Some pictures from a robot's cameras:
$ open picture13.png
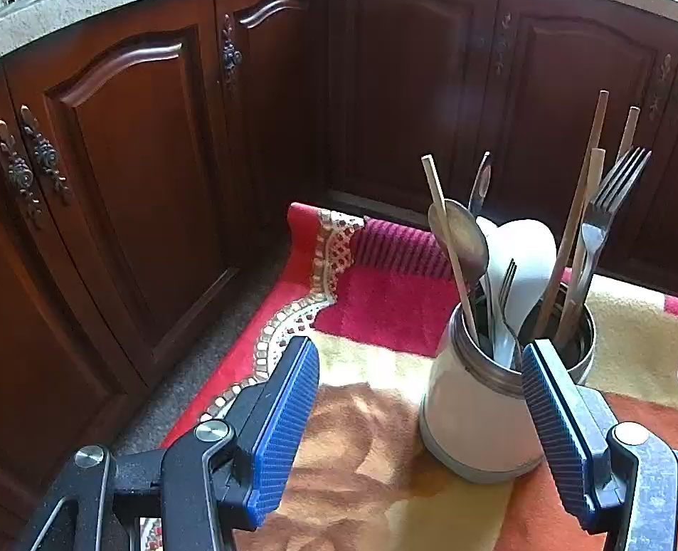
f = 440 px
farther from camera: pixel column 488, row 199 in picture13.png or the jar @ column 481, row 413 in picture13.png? pixel column 488, row 199 in picture13.png
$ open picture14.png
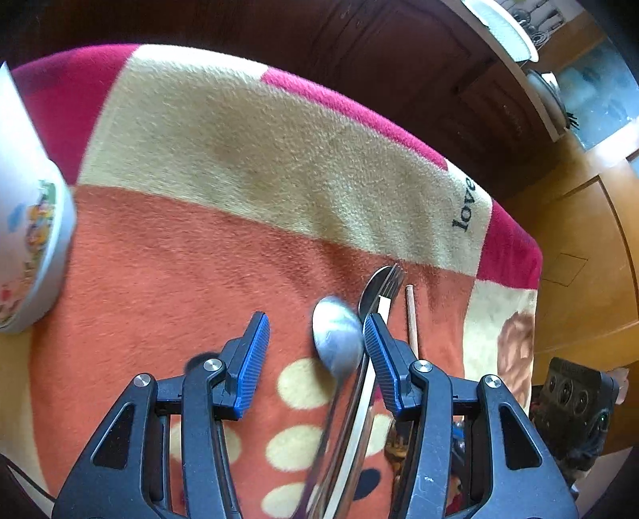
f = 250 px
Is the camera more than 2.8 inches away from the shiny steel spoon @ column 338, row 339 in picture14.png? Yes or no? yes
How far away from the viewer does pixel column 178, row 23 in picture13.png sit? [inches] 23.4
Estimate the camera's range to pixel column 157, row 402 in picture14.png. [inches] 2.4
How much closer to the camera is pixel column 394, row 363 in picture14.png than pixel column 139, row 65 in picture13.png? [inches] 19.1
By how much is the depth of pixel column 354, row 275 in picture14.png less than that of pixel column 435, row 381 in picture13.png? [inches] 4.4
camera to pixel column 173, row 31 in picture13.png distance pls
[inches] 23.3
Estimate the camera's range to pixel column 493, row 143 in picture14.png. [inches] 27.6
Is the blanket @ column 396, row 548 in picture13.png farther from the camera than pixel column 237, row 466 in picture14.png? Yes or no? yes
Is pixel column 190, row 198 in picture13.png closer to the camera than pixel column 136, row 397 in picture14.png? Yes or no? no
